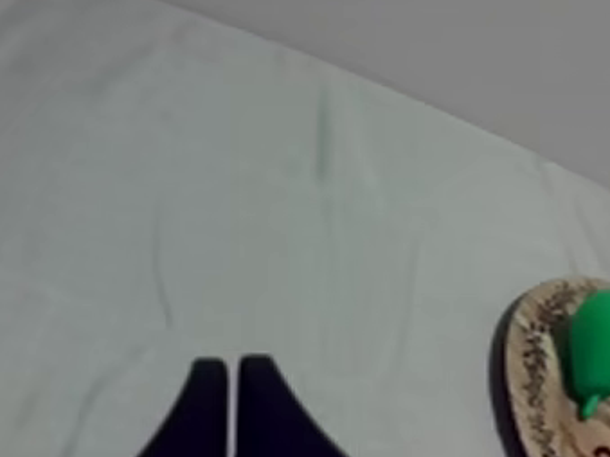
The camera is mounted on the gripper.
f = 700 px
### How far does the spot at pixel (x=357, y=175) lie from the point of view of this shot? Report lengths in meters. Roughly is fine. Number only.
0.55

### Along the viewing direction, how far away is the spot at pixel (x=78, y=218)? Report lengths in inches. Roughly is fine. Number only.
16

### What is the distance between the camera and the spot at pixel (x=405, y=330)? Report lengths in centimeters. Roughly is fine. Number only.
44

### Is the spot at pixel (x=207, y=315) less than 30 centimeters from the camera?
no

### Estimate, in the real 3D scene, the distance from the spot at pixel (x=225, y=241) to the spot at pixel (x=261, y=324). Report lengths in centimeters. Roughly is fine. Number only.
6

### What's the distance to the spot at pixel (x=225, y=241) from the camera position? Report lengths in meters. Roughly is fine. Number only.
0.43

